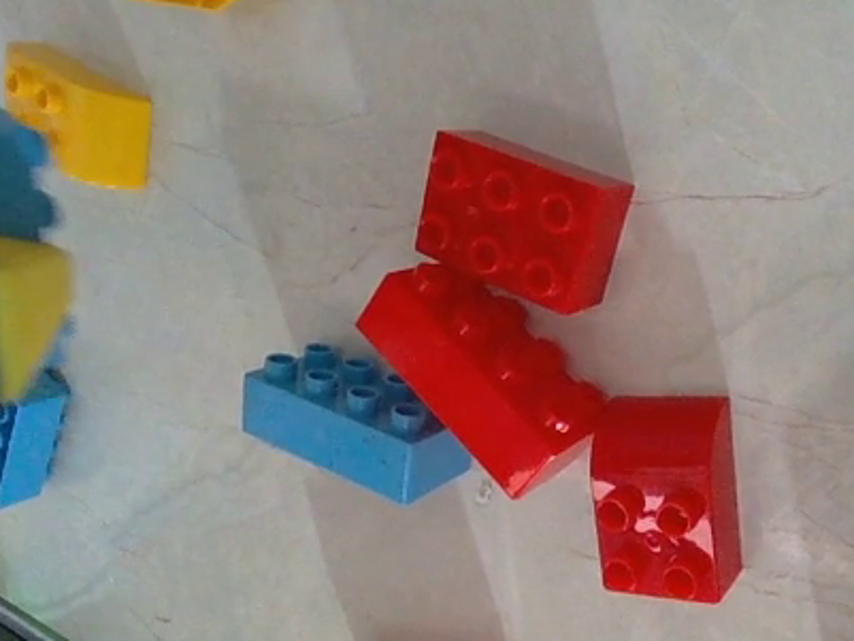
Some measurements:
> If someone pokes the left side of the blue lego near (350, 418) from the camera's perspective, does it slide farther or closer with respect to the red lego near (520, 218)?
closer
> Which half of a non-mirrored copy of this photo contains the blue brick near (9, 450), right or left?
left
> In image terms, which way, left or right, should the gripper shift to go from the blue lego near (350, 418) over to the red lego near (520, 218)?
right
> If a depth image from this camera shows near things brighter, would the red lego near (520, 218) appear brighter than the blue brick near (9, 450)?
yes
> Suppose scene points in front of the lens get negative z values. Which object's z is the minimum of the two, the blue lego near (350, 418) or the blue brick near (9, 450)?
the blue brick
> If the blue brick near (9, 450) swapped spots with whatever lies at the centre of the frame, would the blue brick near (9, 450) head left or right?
right
